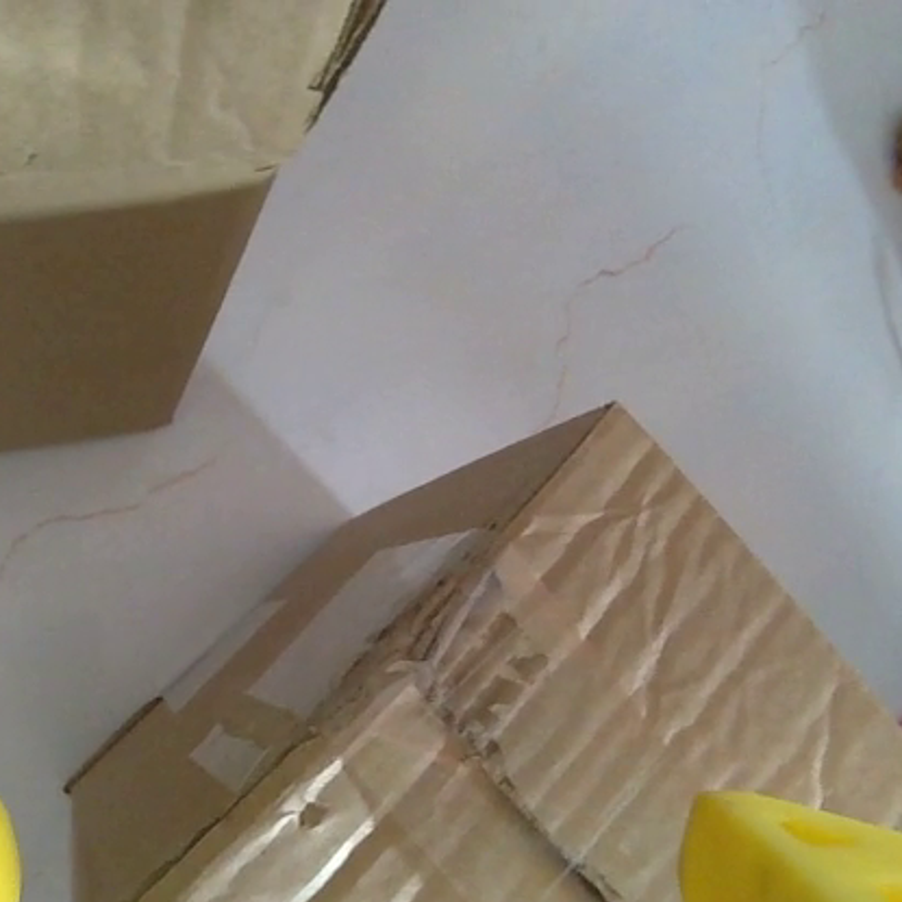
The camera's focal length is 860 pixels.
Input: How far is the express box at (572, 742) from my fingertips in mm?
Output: 64mm.
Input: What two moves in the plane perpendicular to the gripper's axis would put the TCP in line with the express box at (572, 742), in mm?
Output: Right by 39mm and down by 25mm.
